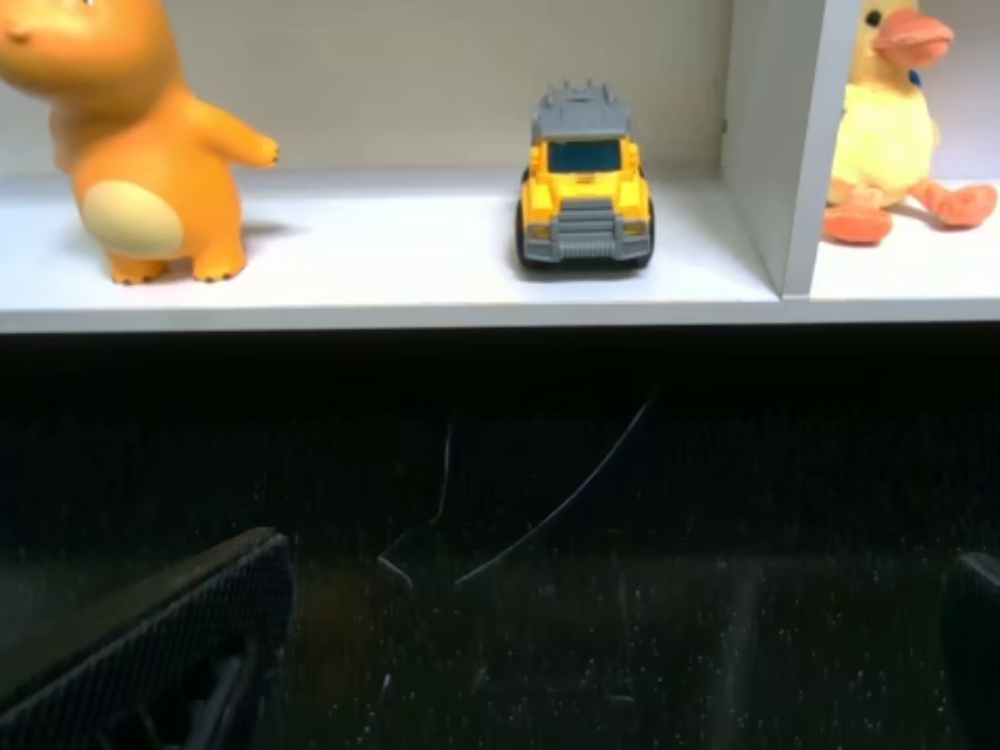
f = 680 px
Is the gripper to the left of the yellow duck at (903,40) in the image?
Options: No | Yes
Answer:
Yes
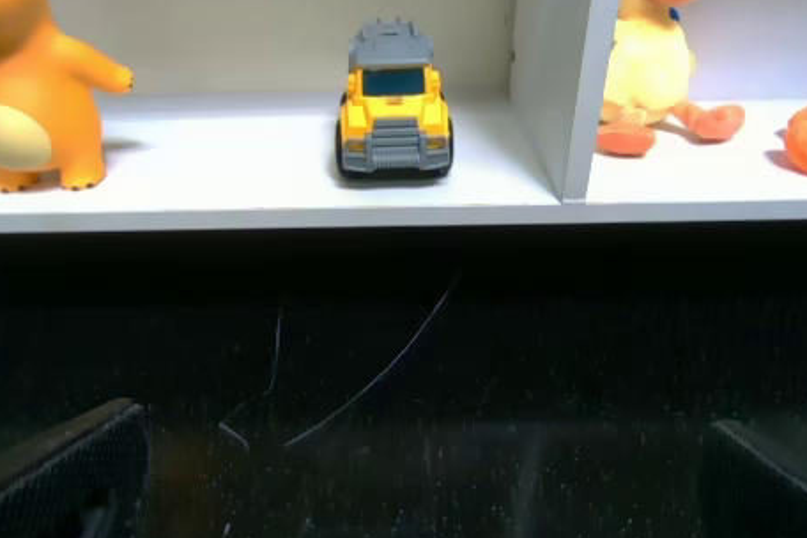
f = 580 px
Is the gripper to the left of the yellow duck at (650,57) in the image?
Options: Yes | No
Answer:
Yes
